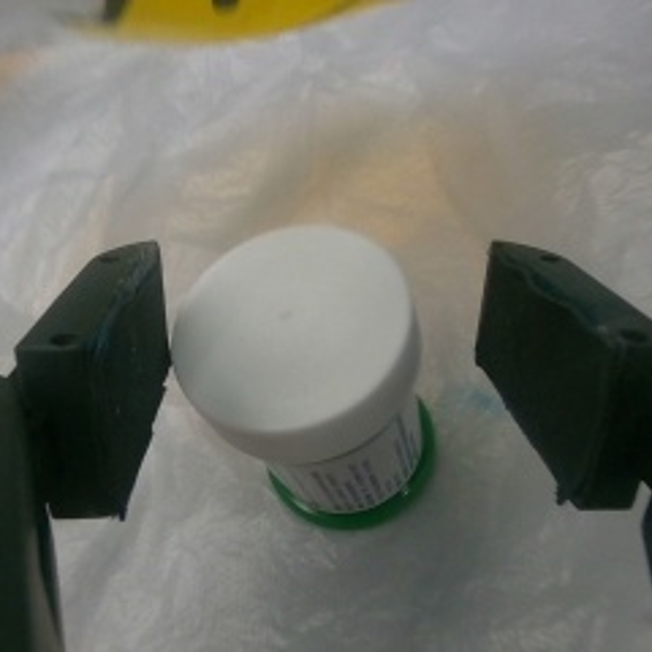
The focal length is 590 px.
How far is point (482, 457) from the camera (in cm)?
13.0
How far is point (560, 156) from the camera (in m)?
0.17
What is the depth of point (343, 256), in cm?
9.0
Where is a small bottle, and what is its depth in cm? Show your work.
Position in the image: (294, 327)
Edges: (241, 449), (406, 291)
Apparent size = √((406 − 241)² + (449 − 291)²) = 228 px
True size ≈ 3.2 cm
Distance from the camera = focal length × true size ÷ apparent size = 590 × 3.2 ÷ 228 = 8.3 cm
